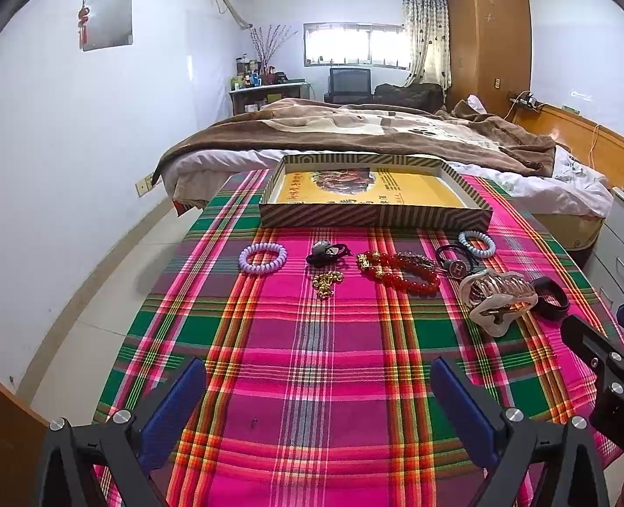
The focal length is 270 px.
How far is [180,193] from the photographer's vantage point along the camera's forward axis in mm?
841

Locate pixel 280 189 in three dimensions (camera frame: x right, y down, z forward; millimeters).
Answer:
(-55, -111, 456)

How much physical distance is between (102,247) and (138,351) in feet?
4.26

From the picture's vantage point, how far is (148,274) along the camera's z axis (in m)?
1.10

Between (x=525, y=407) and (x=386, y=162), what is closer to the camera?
(x=525, y=407)

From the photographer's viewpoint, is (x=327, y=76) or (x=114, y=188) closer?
(x=114, y=188)

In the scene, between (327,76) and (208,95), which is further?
(327,76)

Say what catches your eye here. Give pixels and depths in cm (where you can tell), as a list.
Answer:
- striped tray (376, 215): 33.4 cm
- plaid-covered desk (323, 367): 18.9 cm
- red bead bracelet (404, 272)
- hair-tie charm (456, 268)

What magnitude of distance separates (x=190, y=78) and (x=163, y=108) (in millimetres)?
451

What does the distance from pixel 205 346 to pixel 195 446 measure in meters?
0.09

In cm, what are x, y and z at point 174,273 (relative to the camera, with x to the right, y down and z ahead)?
(-16.2, 2.1, 28.7)

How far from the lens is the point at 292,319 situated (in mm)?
230

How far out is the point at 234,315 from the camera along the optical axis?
0.773 feet

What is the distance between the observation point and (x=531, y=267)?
268 mm

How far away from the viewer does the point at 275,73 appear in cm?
242.8

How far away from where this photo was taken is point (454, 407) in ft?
0.25

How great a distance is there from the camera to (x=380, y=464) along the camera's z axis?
0.411 ft

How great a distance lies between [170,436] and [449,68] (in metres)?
3.16
